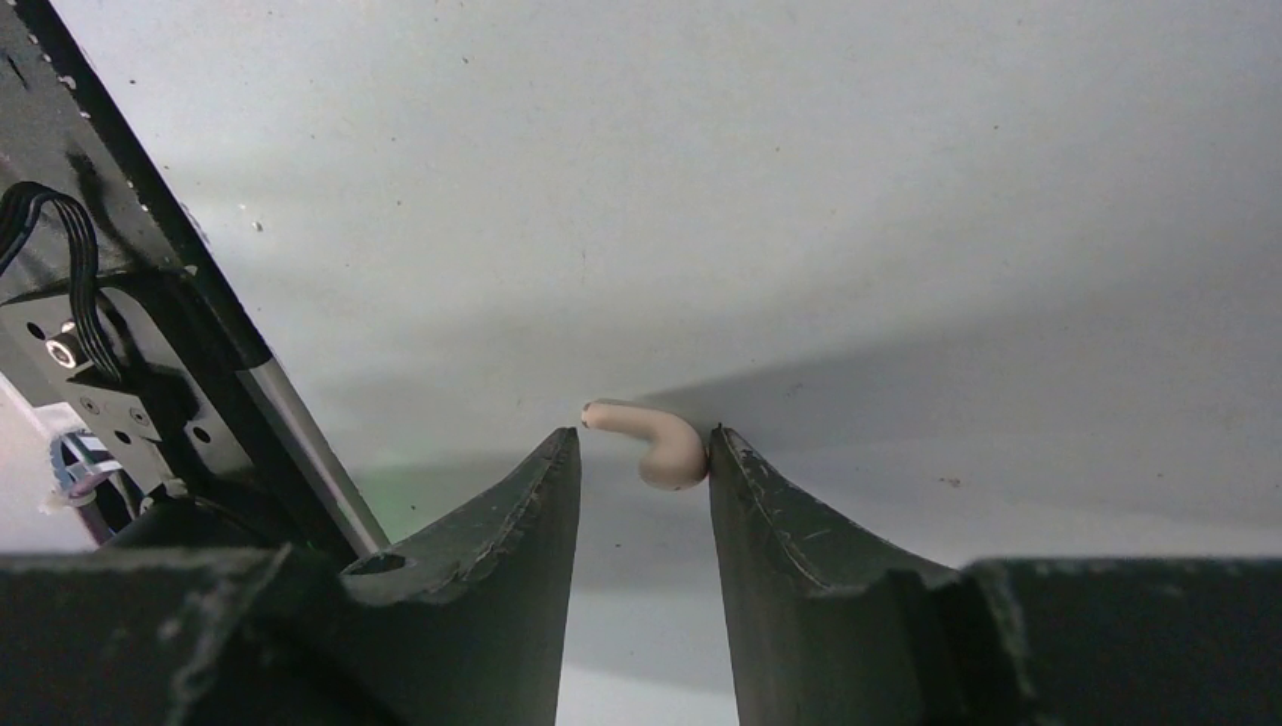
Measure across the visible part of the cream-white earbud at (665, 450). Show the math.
Physical span ≈ 2.8 cm
Edge pixels: (610, 401), (700, 482)
Span in pixels = √((700 − 610)² + (482 − 401)²) = 121 px
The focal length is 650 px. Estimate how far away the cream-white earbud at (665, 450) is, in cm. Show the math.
Depth = focal length × physical span / span in pixels = 650 × 2.8 / 121 = 15.0 cm
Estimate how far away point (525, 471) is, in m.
0.113
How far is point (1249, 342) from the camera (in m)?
0.105
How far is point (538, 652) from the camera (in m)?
0.092
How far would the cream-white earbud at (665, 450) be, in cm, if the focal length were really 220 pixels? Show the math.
Depth = focal length × physical span / span in pixels = 220 × 2.8 / 121 = 5.1 cm
